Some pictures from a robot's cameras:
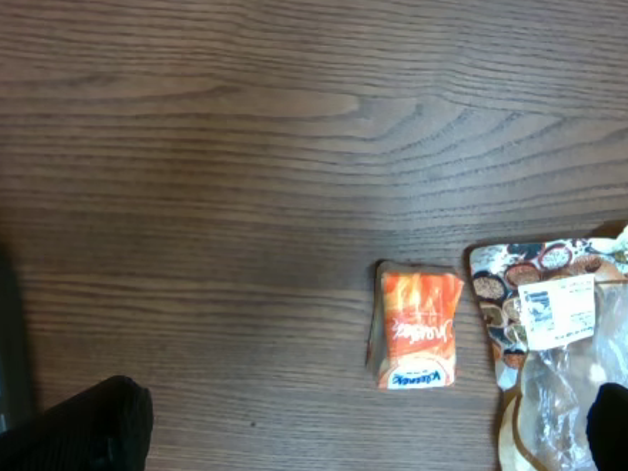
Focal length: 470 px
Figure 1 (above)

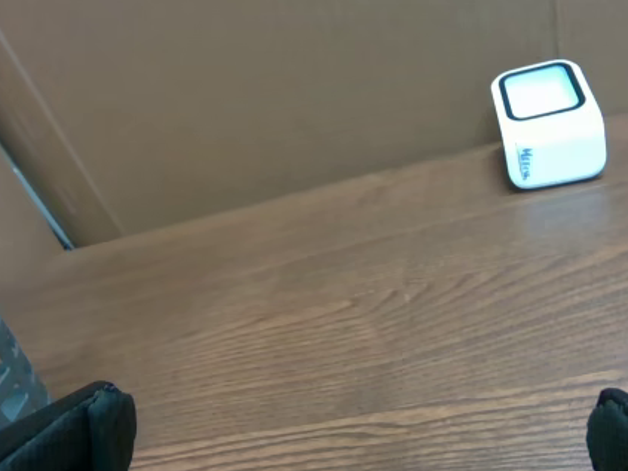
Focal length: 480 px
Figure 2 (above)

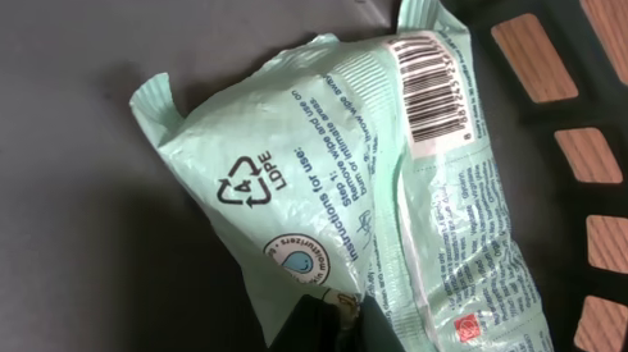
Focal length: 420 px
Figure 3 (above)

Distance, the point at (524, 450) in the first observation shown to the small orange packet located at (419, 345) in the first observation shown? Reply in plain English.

The point at (524, 450) in the first observation shown and the small orange packet located at (419, 345) in the first observation shown are 4.4 inches apart.

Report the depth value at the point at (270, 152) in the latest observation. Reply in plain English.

The image puts the point at (270, 152) in the latest observation at a depth of 3.1 inches.

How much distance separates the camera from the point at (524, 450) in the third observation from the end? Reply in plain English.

The camera sees the point at (524, 450) in the third observation from the end at a depth of 11.5 inches.

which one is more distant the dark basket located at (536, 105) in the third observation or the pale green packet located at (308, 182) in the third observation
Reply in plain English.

In terms of distance to the camera, between the dark basket located at (536, 105) in the third observation and the pale green packet located at (308, 182) in the third observation the larger belongs to the dark basket.

